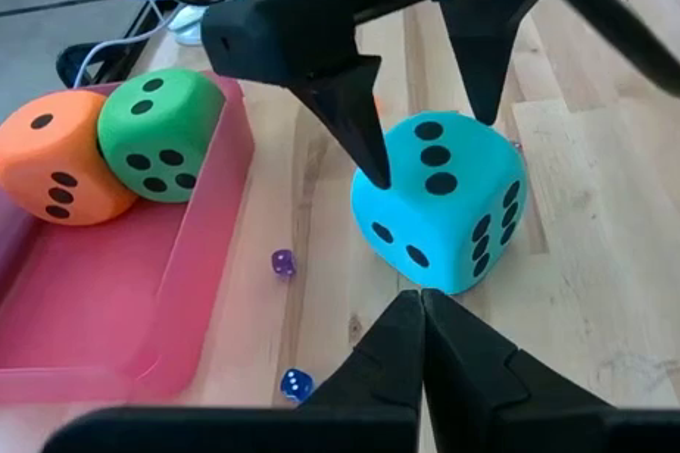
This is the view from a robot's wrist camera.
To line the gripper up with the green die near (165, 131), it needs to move 16 centimeters left.
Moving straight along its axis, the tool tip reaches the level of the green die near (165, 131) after 24 centimeters.
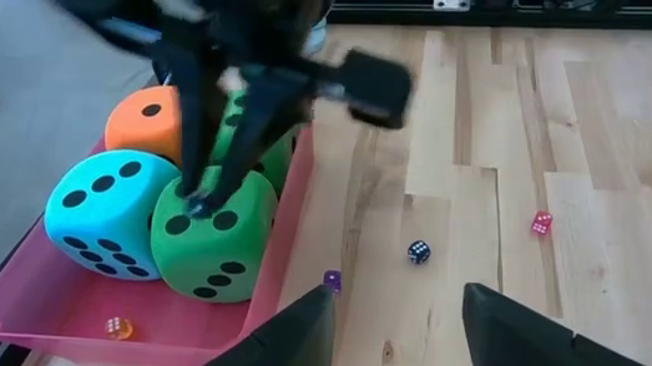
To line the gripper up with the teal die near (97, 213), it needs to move 20 centimeters left.
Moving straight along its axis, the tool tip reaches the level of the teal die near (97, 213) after 17 centimeters.
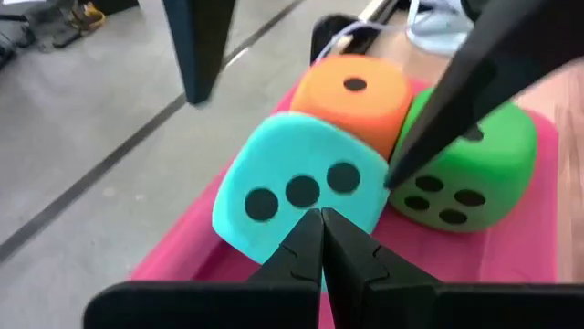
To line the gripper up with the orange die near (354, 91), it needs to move 3 centimeters right.
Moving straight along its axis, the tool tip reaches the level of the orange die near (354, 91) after 12 centimeters.
